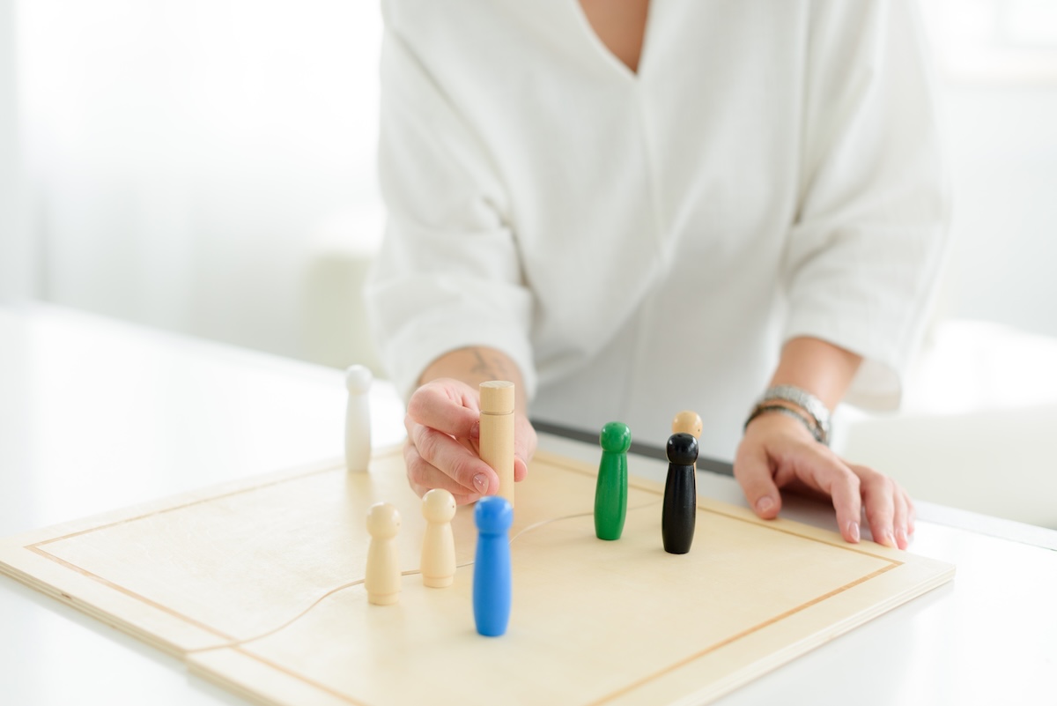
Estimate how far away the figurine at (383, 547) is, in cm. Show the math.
Opposite edges: (383, 502), (383, 605)
True span ≈ 6.8 cm
Apparent span = 605 - 502 = 103 px
Focal length ≈ 1470 px
Distance from the camera = focal length × true span / apparent span = 1470 × 6.8 / 103 = 97.0 cm
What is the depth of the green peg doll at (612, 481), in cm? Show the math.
Opposite edges: (618, 421), (607, 540)
True span ≈ 9.0 cm
Apparent span = √((618 - 607)² + (540 - 421)²) = 120 px
Distance from the camera = focal length × true span / apparent span = 1470 × 9.0 / 120 = 110.2 cm
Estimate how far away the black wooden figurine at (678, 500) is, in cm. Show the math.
Opposite edges: (683, 432), (676, 554)
True span ≈ 9.0 cm
Apparent span = √((683 - 676)² + (554 - 432)²) = 122 px
Distance from the camera = focal length × true span / apparent span = 1470 × 9.0 / 122 = 108.4 cm
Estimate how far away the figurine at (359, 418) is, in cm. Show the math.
Opposite edges: (359, 365), (357, 472)
True span ≈ 9.4 cm
Apparent span = √((359 - 357)² + (472 - 365)²) = 107 px
Distance from the camera = focal length × true span / apparent span = 1470 × 9.4 / 107 = 129.1 cm
